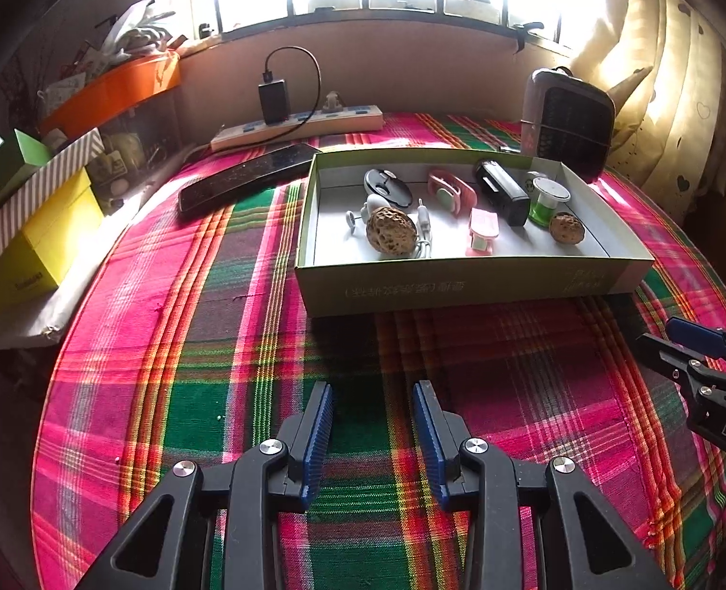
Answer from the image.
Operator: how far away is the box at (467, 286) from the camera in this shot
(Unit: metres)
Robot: 0.142
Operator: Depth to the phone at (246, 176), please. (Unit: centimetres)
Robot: 26.8
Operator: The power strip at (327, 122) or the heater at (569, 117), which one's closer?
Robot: heater
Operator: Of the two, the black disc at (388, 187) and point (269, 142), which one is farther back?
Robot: point (269, 142)
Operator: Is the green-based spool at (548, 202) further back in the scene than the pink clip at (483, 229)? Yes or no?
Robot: yes
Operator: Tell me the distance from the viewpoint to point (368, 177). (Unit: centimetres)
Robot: 20.8
